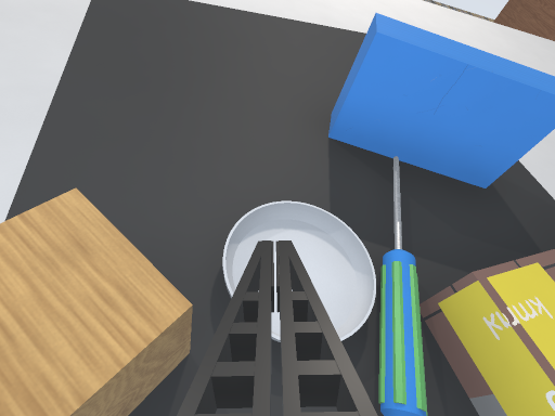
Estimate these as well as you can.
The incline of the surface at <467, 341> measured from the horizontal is 90°.
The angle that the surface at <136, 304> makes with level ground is 0°.
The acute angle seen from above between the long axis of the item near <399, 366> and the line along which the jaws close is 75°.
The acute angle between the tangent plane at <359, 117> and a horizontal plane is 90°.
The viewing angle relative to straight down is 40°.
